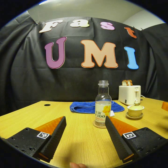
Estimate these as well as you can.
[request] distance the wooden table near <30, 116> and the surface at <35, 97>
A rough figure will do.
[reply] Approx. 42 centimeters.
[request] Estimate the distance from the camera to the folded blue towel near <86, 107>. A rough figure will do.
[reply] Approx. 47 centimeters.
[request] Looking at this photo, what's the depth of the round coaster near <97, 126>? A rough figure will do.
[reply] Approx. 26 centimeters.
[request] How far is the beige teacup near <135, 111> located from the round coaster near <97, 126>? A rough figure will do.
[reply] Approx. 18 centimeters.
[request] How much larger is the depth of the wooden table near <30, 116> than that of the beige teacup near <135, 111>? A rough figure will do.
[reply] Approx. 4 centimeters.
[request] Between the surface at <57, 136> and the surface at <29, 53>, how much farther out is the latter? A rough figure will do.
[reply] Approx. 51 centimeters.
[request] The surface at <35, 97> — depth? A rough figure will do.
[reply] Approx. 65 centimeters.
